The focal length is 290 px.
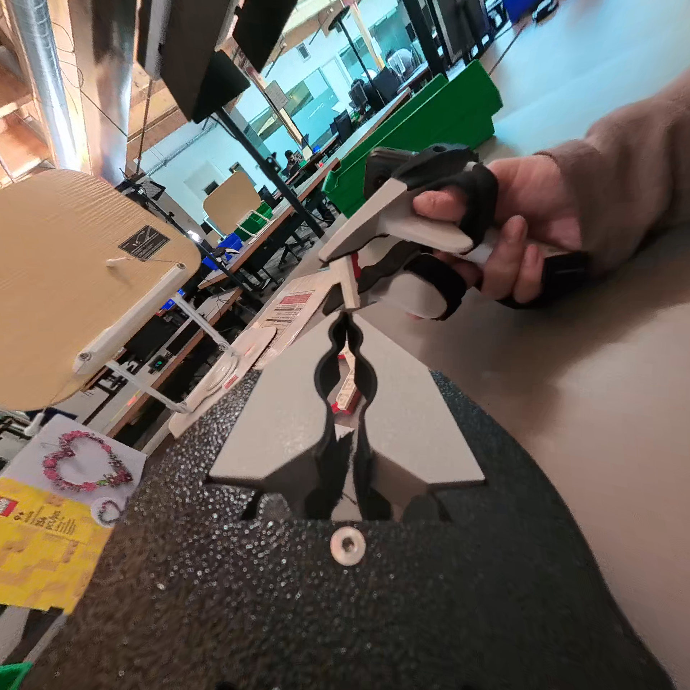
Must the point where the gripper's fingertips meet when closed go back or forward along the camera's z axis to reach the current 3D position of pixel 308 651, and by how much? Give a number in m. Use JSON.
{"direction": "back", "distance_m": 0.113}

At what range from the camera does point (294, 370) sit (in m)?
0.096

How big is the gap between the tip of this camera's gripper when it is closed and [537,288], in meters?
0.119

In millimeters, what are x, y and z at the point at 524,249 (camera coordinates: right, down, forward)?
(105, -56, 170)

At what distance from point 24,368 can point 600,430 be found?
1.689 feet

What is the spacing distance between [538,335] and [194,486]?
20.6 cm

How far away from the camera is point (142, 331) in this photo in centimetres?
236.9

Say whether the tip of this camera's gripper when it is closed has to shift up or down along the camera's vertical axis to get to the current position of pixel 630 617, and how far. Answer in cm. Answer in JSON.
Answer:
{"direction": "down", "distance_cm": 10.8}

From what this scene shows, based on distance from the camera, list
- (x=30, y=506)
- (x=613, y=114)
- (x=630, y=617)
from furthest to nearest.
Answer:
(x=30, y=506) > (x=613, y=114) > (x=630, y=617)

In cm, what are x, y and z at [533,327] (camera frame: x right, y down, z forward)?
(12.7, -1.2, 19.4)

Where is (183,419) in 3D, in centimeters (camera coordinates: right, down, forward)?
(-27.0, 12.4, 48.2)

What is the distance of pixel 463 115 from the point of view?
0.440 m

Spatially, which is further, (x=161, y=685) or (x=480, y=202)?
(x=480, y=202)

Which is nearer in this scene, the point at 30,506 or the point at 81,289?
the point at 30,506

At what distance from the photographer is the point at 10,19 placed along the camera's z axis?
2051 mm

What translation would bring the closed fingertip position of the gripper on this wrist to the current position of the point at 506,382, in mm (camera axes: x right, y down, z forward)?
(101, 39, 29)

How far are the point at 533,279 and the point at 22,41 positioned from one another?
154.92 inches

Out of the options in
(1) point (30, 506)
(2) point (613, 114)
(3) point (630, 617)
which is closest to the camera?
(3) point (630, 617)

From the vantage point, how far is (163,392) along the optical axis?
1.581m

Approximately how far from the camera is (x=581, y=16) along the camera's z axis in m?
0.665

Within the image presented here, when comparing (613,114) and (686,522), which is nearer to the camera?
(686,522)

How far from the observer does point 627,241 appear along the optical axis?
160 millimetres

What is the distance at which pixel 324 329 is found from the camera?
11.7cm

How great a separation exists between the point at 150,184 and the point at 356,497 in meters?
1.806

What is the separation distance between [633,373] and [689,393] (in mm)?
20

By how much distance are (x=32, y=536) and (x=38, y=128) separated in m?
6.074

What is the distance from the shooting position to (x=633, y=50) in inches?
14.55
